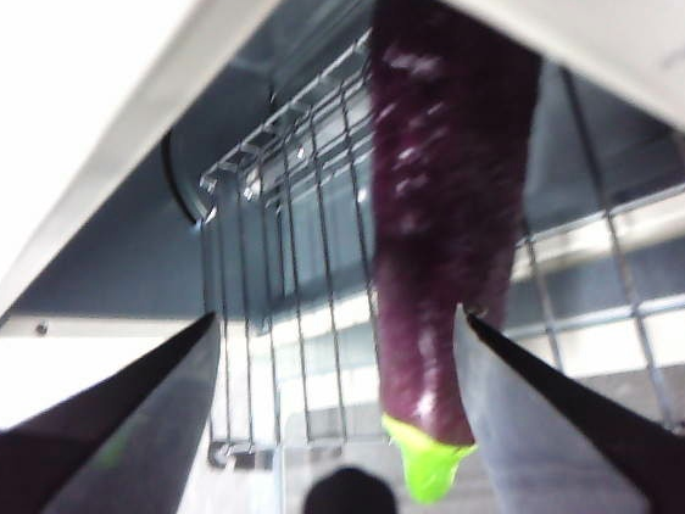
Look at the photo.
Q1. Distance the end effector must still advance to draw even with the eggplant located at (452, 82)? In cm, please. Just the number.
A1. 1.7

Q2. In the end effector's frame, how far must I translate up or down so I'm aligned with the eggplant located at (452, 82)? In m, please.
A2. up 0.056

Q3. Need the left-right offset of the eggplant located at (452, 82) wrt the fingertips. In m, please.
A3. right 0.026

